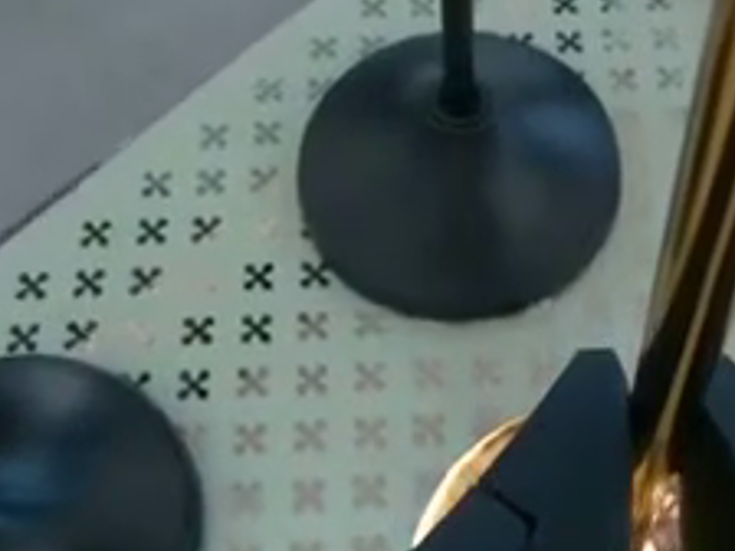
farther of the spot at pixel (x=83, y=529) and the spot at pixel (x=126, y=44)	the spot at pixel (x=126, y=44)
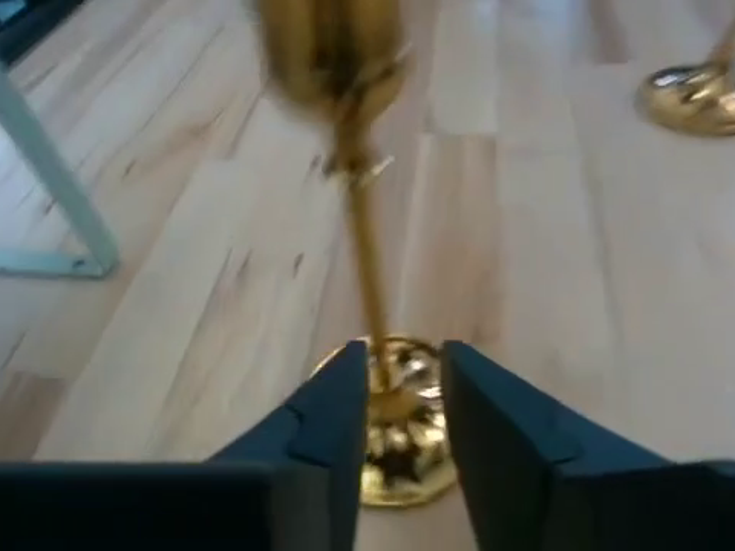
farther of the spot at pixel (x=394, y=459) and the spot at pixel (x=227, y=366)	the spot at pixel (x=227, y=366)
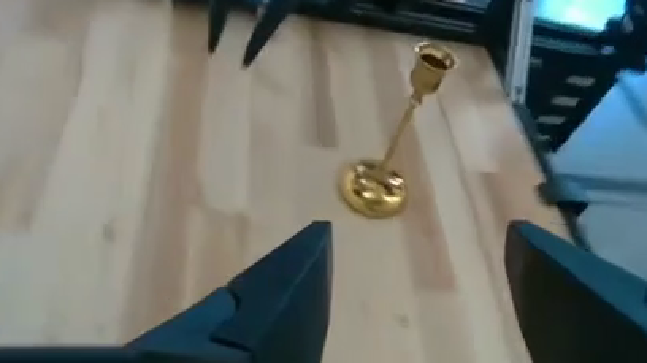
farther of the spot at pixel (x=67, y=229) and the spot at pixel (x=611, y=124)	the spot at pixel (x=611, y=124)
